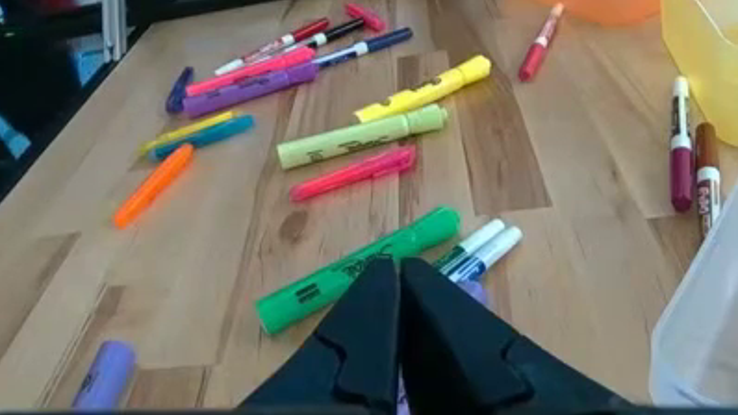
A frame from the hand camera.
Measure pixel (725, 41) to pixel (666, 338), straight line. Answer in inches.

Measured point to point, pixel (725, 41) and pixel (666, 338) are 8.1 inches apart.

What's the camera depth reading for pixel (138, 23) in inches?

The estimated depth of pixel (138, 23) from the camera is 29.1 inches.

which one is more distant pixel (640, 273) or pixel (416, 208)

Comparing how far pixel (640, 273) and pixel (416, 208) are from the camera, the farther is pixel (416, 208).

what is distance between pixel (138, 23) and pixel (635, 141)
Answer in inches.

distance from pixel (138, 23) to pixel (635, 141) is roughly 24.2 inches

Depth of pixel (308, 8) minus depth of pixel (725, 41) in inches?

In this image, pixel (308, 8) is behind pixel (725, 41) by roughly 14.2 inches.

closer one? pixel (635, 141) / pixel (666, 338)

Comparing how far pixel (635, 141) and pixel (666, 338) are from the camera, the nearer is pixel (666, 338).

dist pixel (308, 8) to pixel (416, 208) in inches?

Pixel (308, 8) and pixel (416, 208) sit about 15.9 inches from each other.

